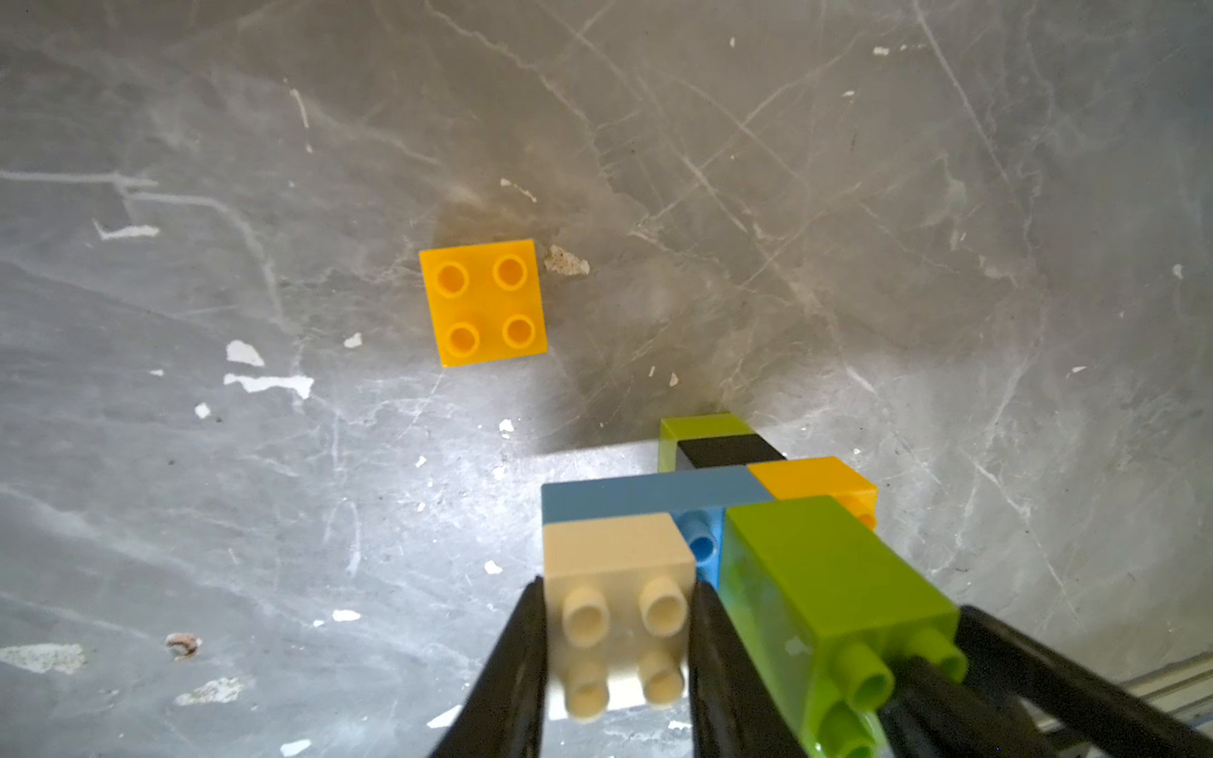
Question: will need to grip the yellow lego brick at (482, 280), how wide is it
Give it in cm. No need to be exact.
Answer: 3

Question: Kindly provide the distance between the yellow lego brick at (482, 280) and the blue brick at (692, 496). Give it in cm. No need to be exact.
Answer: 8

Question: I'm trying to tell which is farther from the camera, the lime green brick at (836, 611) or the yellow lego brick at (482, 280).
Answer: yellow lego brick

Question: what depth is the blue brick at (692, 496) at
Give it in cm. No need to be exact.
Answer: 11

